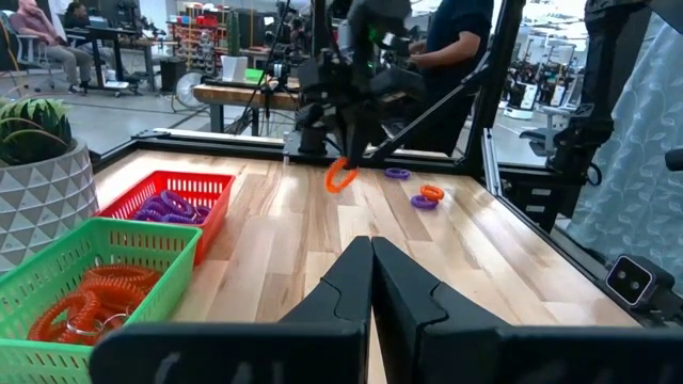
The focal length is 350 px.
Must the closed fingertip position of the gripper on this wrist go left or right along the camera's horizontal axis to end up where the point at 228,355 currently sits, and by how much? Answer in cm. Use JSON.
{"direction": "left", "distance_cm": 2.2}

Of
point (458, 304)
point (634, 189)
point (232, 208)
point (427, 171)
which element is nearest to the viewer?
point (458, 304)

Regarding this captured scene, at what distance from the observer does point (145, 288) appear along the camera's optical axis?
31.7 centimetres

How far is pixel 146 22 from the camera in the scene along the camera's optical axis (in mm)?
3783

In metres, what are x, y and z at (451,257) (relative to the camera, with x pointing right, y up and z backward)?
(0.142, -0.082, -0.457)

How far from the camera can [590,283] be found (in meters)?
0.433

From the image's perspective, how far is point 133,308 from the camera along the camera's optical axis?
0.948 ft

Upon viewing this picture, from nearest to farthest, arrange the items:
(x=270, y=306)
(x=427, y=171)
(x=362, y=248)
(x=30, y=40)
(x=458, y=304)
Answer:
(x=458, y=304)
(x=362, y=248)
(x=270, y=306)
(x=427, y=171)
(x=30, y=40)

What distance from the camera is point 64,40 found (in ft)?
11.360

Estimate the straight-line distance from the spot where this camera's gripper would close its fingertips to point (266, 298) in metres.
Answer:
0.266

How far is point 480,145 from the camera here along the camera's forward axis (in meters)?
0.766

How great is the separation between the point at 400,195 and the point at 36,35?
4.386 meters

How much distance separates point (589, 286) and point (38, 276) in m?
0.573

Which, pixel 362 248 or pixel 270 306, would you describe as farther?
pixel 270 306

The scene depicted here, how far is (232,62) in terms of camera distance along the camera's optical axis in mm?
1863

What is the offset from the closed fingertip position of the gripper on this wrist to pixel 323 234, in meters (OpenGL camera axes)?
(-0.039, -0.034, -0.370)

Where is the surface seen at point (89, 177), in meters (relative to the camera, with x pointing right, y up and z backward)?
(-0.257, 0.018, -0.343)

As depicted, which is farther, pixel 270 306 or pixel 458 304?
pixel 270 306

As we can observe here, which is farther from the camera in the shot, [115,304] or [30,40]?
[30,40]

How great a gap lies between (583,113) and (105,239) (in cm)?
91.0

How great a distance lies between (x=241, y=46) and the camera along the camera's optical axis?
1992 mm

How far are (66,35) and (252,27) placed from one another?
2.917 meters

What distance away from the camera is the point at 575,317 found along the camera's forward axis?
1.208 ft

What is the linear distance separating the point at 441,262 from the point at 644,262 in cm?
22.2

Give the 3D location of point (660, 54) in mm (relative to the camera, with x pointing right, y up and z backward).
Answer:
(1919, 856, -2083)

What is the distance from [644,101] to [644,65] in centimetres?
22.6

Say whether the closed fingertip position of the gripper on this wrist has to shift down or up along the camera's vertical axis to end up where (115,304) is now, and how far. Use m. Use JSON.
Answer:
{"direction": "down", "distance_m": 0.072}
